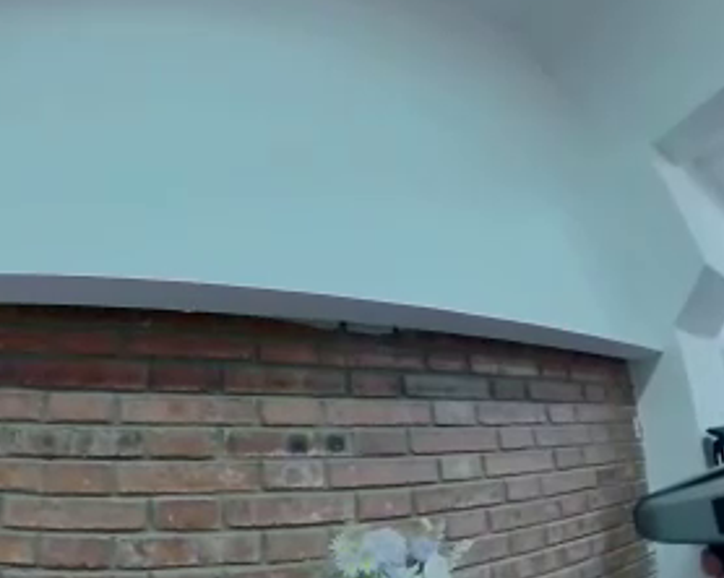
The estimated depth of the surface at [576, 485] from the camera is eight hundred eighty-nine millimetres.
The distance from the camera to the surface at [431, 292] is seven hundred thirty-seven millimetres.
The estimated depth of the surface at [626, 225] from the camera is one thousand two hundred sixty-four millimetres.
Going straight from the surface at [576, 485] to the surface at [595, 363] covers three hundred ninety millimetres.
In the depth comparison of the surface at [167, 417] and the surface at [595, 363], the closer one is the surface at [167, 417].
